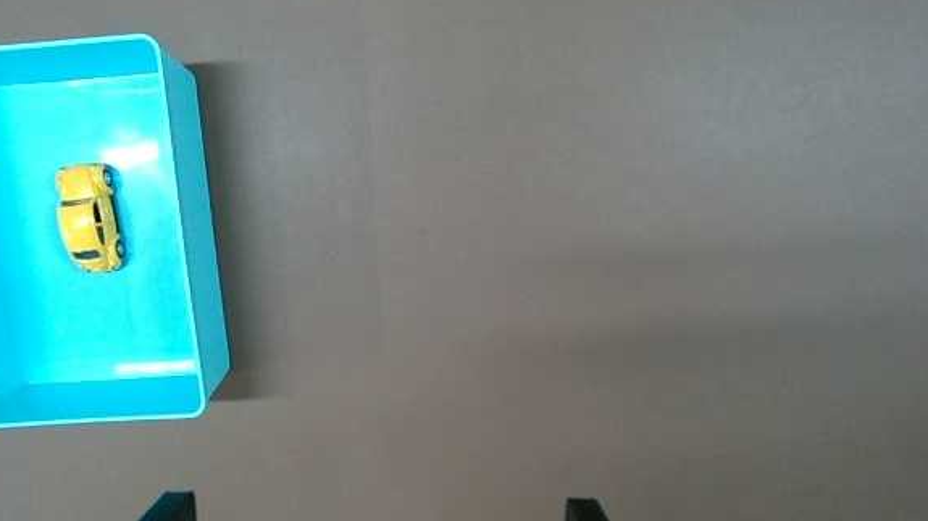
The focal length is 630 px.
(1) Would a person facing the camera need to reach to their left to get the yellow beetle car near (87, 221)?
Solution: No.
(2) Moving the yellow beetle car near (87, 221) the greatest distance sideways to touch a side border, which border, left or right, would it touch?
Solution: Right.
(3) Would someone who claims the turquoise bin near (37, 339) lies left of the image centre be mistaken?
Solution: No.
